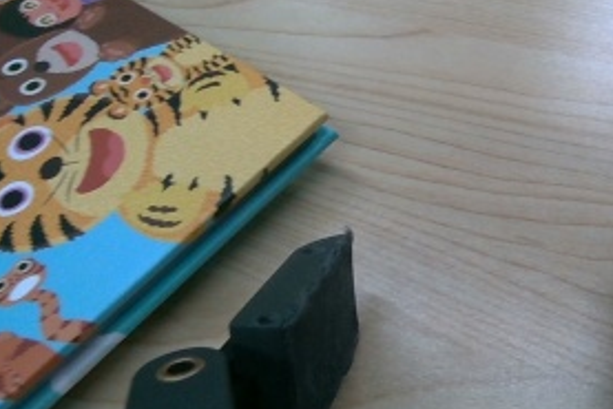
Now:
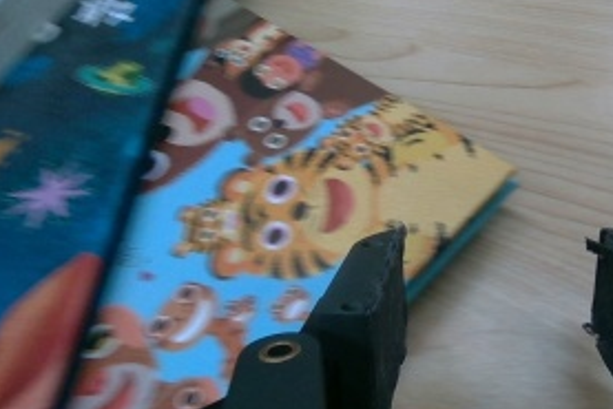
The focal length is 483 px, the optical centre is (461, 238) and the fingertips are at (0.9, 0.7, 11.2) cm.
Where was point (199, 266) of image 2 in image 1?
out of view
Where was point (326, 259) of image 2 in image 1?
[75, 224]
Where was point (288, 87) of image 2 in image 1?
[60, 24]
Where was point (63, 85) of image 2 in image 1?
out of view
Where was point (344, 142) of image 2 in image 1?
[121, 87]
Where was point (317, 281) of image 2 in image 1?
[61, 252]
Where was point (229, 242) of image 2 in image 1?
out of view
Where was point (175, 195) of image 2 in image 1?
out of view
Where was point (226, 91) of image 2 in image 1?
out of view
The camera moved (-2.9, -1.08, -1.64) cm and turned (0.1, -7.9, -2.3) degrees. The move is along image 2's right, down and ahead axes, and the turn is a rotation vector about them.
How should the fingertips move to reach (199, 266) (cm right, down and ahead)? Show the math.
Same point in image 1: out of view, so can't triangulate
Estimated depth ≈ 12.6 cm
Right of the camera = (x − centre x) × depth / focal length = (199 − 461) × 12.6 / 483 = -6.8 cm
Down from the camera = (y − centre y) × depth / focal length = (266 − 238) × 12.6 / 483 = 0.7 cm
From the fingertips = (right, down, depth) − fingertips = (-6.8, 0.7, 12.6) − (0.9, 0.7, 11.2) = (-7.7, 0.0, 1.4) cm
Between the fingers? no
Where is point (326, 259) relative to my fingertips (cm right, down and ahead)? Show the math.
Same point in image 1: (75, 224)
Lens distortion: small
With the camera's turn undone = (75, 224) rotated by (-0.1, 7.9, 2.3) degrees = (175, 213)
Shift in x = 175 − 326 = -151 px
Pixels from centre = 175 − 461 = -286 px
Depth = (focal length × move right − pixels from centre × move ahead) / shift = (483 × (-2.9) − (-286) × (-1.64)) / (-151) = (-1400.7 − 469.04) / (-151) = -1869.74 / (-151) = 12.4 cm
Right of the camera = (x − centre x) × depth / focal length = (326 − 461) × 12.4 / 483 = -3.5 cm
Down from the camera = (y − centre y) × depth / focal length = (259 − 238) × 12.4 / 483 = 0.5 cm
From the fingertips = (right, down, depth) − fingertips = (-3.5, 0.5, 12.4) − (0.9, 0.7, 11.2) = (-4.4, -0.2, 1.2) cm
Between the fingers? maybe
